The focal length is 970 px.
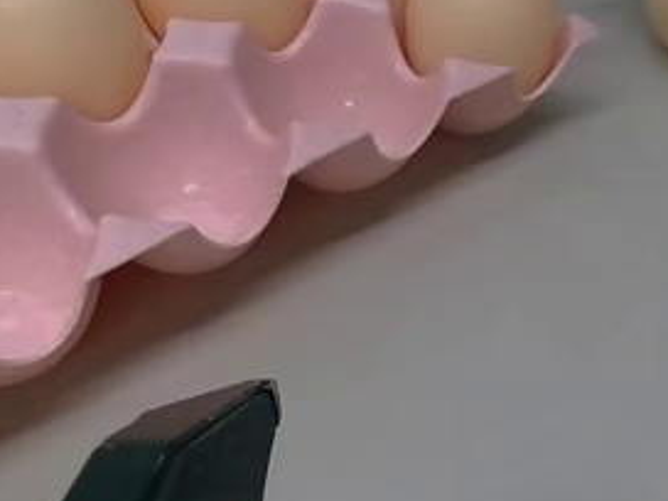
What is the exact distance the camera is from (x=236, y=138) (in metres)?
0.230

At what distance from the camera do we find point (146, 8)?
24.8cm

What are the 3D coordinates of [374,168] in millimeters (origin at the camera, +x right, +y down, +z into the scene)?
(10, -19, 227)

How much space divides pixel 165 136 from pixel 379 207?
52 millimetres

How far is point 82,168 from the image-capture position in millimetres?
218

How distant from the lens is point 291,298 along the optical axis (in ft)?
0.726

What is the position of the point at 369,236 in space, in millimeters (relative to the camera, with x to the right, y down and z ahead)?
(9, -3, 234)

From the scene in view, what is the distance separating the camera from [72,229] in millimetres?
211

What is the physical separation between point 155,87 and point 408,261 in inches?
2.68

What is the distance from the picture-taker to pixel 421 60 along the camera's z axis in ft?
0.827

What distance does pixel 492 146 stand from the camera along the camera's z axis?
0.257 meters

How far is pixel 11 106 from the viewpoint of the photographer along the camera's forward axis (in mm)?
218

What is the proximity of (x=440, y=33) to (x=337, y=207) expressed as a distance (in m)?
0.050

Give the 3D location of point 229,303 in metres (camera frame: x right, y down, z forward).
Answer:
(-0.022, 0.012, 0.221)

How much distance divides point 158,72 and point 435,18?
68 mm

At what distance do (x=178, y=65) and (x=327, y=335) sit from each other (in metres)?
0.070

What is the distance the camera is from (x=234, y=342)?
21.3 centimetres
